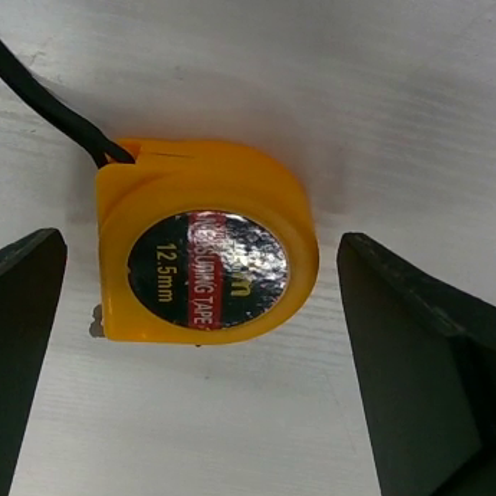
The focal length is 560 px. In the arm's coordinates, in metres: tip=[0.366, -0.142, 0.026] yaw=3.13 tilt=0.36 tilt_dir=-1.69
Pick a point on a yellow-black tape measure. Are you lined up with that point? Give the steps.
Yellow-black tape measure: pixel (204, 256)
Going straight down, the gripper lands at: (199, 242)
Error right in the image: about 0.002 m
Error up in the image: about 0.004 m
Image right, in the arm's axes = (cos(yaw), sin(yaw)) = (cos(3.13), sin(3.13)) = (-1.000, 0.012)
Image up, in the arm's axes = (-sin(yaw), cos(yaw)) = (-0.012, -1.000)
Move = error right * image right + error up * image up = 0.002 * (-1.000, 0.012) + 0.004 * (-0.012, -1.000) = (-0.002, -0.004) m
Goal = tip + move = (0.366, -0.142) + (-0.002, -0.004) = (0.364, -0.146) m
Distance to move = sqrt((-0.002)^2 + (-0.004)^2) = 0.004 m
Lined up (within 0.02 m)? 0.004 < 0.02, so yes
